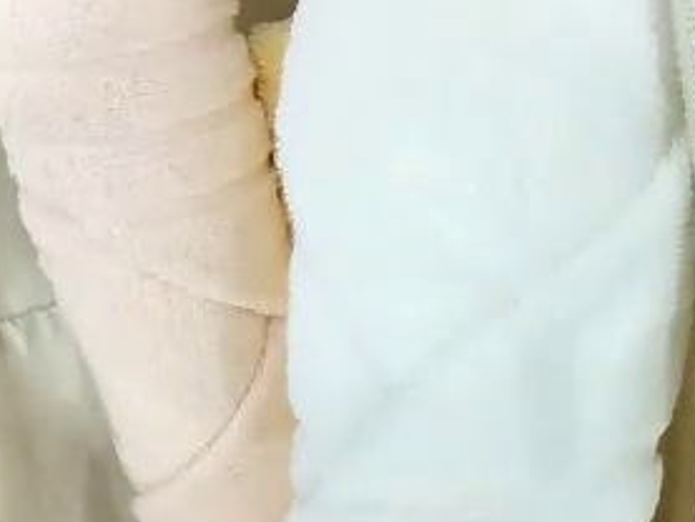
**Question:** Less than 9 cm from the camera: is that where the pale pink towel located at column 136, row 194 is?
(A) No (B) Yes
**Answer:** A

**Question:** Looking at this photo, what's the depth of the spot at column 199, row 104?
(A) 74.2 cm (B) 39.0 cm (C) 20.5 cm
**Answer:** C

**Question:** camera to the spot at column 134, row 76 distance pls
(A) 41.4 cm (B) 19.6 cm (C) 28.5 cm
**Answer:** B

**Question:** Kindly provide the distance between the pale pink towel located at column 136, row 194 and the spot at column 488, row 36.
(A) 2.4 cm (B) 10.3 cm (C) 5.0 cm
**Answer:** B

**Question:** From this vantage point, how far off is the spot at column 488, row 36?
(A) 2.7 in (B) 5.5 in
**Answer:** B

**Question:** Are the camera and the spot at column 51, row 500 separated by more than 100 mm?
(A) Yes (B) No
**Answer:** A

